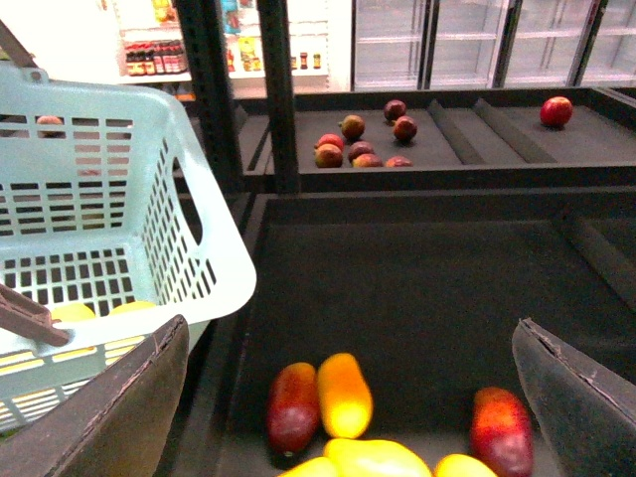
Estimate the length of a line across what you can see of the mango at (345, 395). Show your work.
True size ≈ 6.6 cm
Endpoints: (319, 400), (370, 392)
Size in the image = √((370 - 319)² + (400 - 392)²) = 52 px
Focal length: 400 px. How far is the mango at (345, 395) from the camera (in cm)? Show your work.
Depth = focal length × true size / size in the image = 400 × 6.6 / 52 = 50.8 cm
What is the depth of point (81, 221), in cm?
47.0
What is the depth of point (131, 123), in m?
0.424
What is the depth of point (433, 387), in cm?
55.2
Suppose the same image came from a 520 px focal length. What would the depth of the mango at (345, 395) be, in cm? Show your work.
Depth = focal length × true size / size in the image = 520 × 6.6 / 52 = 66.0 cm
